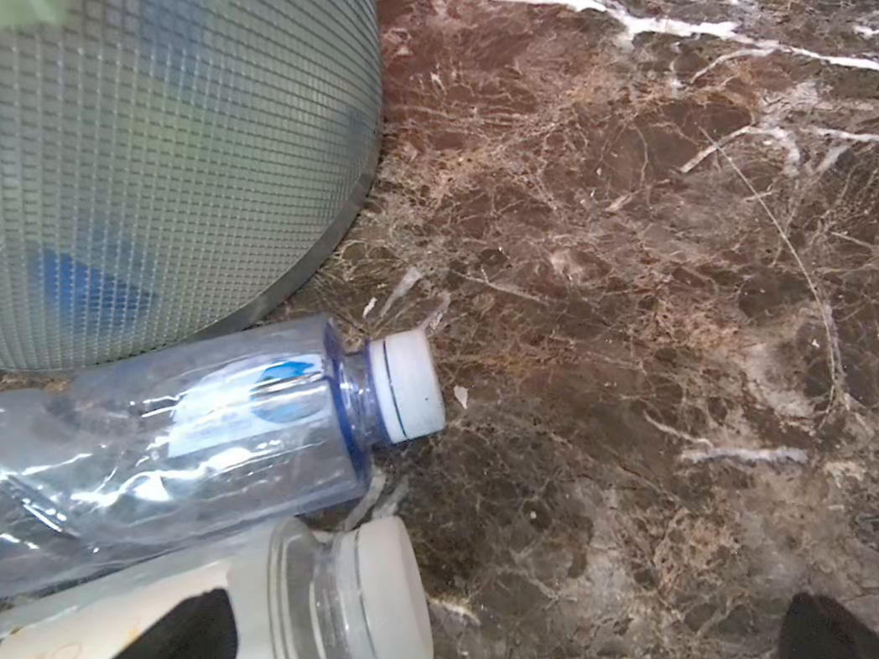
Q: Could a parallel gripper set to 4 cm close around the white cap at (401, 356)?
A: yep
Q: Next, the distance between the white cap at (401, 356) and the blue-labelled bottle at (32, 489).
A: The 3D distance between the white cap at (401, 356) and the blue-labelled bottle at (32, 489) comes to 10.0 cm.
